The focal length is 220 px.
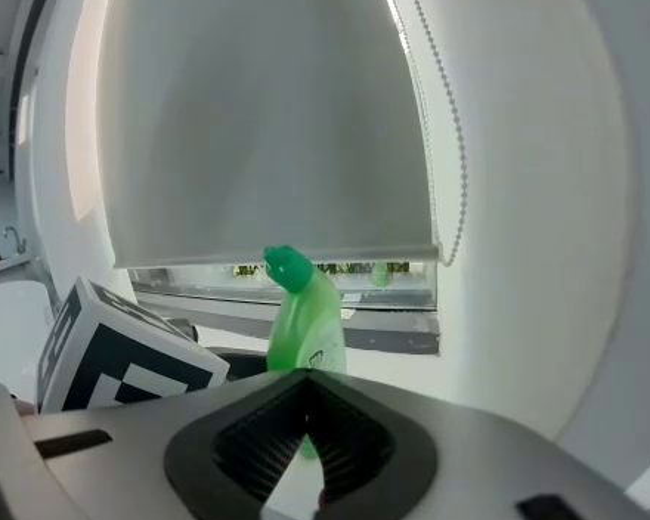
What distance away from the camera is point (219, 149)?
0.27 meters

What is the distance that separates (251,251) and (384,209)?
179 millimetres

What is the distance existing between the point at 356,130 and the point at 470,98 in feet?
0.42

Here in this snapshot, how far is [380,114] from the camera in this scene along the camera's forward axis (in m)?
0.20

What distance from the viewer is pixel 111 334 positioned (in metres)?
0.06

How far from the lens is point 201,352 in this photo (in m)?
0.09

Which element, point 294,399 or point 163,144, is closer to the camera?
point 294,399

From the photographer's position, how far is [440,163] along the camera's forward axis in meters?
0.17

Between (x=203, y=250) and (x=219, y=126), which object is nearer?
(x=219, y=126)

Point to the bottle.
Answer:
(305,318)

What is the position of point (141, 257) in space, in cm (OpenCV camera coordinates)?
(-40.6, -0.6, 40.2)

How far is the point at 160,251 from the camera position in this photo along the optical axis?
369 millimetres

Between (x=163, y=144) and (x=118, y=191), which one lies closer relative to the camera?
(x=163, y=144)

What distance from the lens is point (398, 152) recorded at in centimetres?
20.5

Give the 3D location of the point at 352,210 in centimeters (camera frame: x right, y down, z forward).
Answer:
(3.0, -5.3, 23.6)

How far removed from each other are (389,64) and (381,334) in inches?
13.58

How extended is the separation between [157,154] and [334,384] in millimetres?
444

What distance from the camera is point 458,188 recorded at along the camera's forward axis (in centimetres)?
14.8
